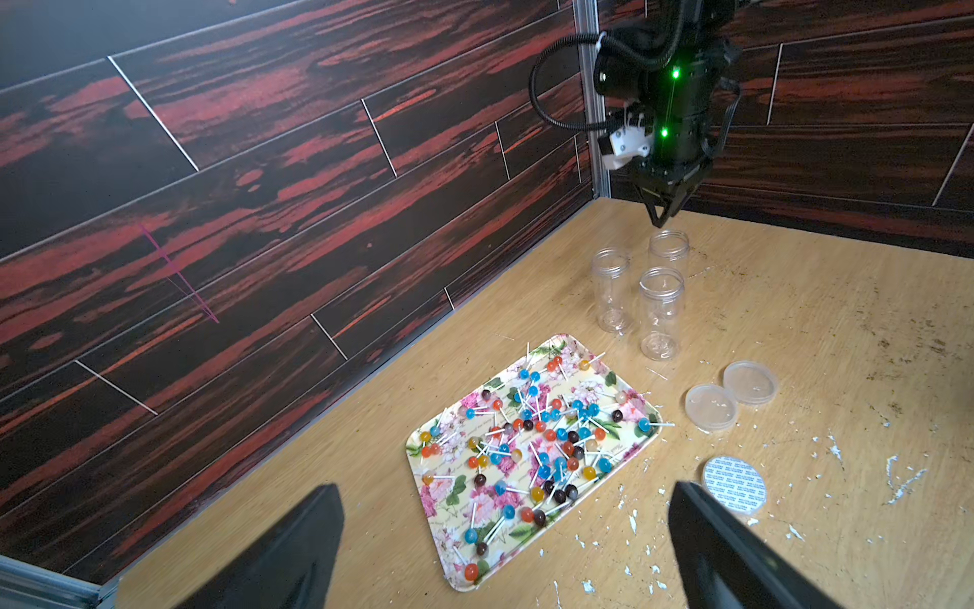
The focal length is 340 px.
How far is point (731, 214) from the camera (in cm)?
70.0
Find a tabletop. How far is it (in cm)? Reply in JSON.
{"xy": [842, 326], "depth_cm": 44.2}
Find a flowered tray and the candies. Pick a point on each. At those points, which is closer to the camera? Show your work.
Flowered tray: at (448, 570), depth ≈ 36.6 cm
Candies: at (545, 472), depth ≈ 41.0 cm
Depths: 36.6 < 41.0
Answer: flowered tray
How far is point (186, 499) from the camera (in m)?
0.515
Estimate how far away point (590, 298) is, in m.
0.613
